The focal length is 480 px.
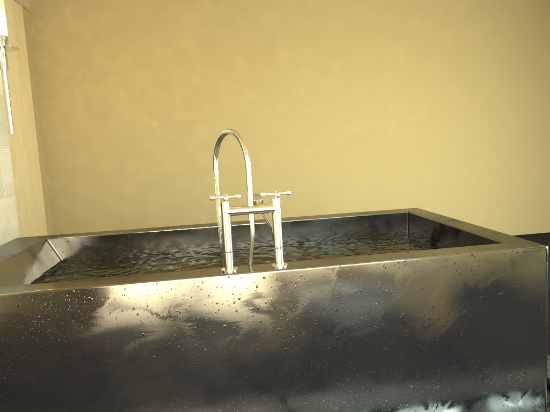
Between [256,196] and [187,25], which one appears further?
[187,25]

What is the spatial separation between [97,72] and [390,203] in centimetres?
323

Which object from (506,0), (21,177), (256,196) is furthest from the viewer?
(506,0)

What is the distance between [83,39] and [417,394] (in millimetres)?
4283

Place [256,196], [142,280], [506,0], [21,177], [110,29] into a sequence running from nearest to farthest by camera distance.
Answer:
1. [142,280]
2. [256,196]
3. [21,177]
4. [110,29]
5. [506,0]

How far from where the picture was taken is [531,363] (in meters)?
1.67

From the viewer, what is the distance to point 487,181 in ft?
17.0

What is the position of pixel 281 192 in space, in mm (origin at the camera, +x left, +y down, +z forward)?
(-22, -19, 1540)

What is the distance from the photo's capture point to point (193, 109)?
15.4 feet

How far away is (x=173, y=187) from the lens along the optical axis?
476cm

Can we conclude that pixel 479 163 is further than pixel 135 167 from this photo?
Yes

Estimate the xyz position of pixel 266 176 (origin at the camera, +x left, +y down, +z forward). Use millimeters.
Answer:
(85, -231, 4869)

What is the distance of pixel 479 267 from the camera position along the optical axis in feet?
5.27

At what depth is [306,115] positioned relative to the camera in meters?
4.86

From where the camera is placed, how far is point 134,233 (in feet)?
7.90

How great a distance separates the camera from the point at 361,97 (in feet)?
16.1

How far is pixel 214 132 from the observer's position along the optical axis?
4755mm

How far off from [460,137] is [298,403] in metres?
4.21

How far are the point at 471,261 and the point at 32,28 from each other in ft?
14.6

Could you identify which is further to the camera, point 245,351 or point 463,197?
point 463,197

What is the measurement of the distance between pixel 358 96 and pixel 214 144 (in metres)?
1.56

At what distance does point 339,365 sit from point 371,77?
12.7ft

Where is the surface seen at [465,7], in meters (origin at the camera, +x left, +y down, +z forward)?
(-1.98, -1.99, 4.95)
